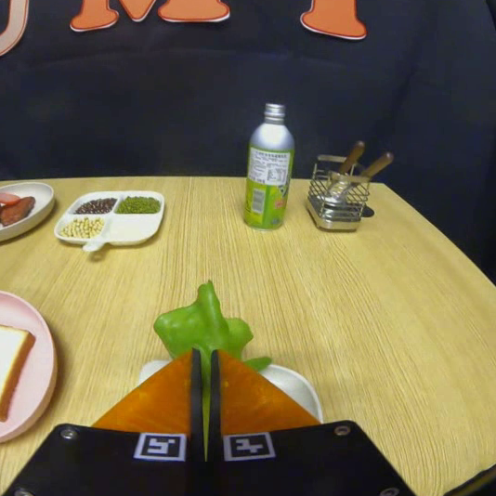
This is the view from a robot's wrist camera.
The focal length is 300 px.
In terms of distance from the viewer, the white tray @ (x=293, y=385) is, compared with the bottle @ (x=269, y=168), closer.
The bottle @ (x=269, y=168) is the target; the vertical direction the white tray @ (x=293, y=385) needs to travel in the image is up.
